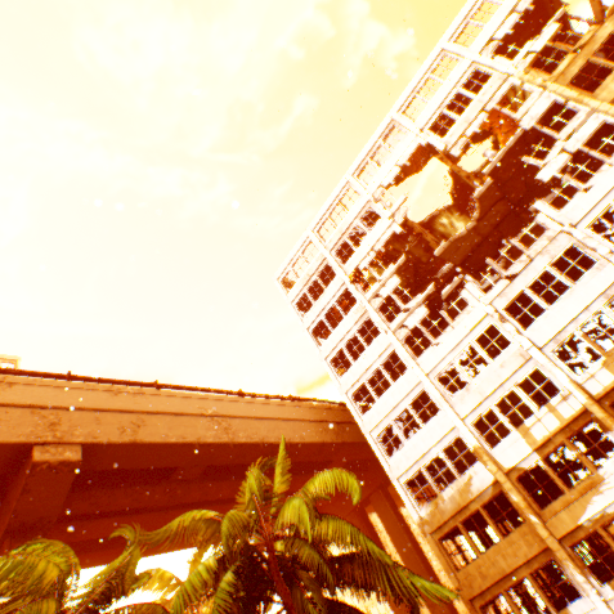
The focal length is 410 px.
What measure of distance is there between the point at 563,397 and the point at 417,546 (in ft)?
60.3

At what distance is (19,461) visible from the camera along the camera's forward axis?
16126 mm

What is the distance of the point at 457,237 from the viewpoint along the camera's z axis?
24404 mm

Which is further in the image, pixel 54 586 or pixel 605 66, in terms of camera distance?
pixel 605 66

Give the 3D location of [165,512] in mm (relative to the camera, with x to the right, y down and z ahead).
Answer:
(-7995, 11737, 23556)

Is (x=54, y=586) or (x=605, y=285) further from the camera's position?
(x=605, y=285)

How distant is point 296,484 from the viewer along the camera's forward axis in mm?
28796

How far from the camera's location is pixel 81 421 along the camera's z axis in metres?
17.4

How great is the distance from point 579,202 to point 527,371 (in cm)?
806

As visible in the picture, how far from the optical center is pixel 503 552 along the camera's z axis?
1738 centimetres

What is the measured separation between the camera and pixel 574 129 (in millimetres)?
19440

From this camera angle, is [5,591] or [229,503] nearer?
[5,591]

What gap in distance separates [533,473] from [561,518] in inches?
293

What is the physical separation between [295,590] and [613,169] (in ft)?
67.7

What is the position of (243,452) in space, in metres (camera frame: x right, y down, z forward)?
(-3.43, 8.06, 22.77)

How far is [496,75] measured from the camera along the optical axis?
918 inches

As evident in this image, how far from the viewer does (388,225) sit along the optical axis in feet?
86.7

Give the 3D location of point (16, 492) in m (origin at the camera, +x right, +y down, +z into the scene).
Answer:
(-11.17, 7.16, 16.19)

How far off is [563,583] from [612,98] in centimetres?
2632

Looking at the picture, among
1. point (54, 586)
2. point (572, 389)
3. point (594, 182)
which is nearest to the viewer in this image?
point (54, 586)

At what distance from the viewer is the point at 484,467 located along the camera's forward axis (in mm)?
18781

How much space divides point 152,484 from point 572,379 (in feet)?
67.3

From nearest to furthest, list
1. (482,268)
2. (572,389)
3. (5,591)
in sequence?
1. (5,591)
2. (572,389)
3. (482,268)
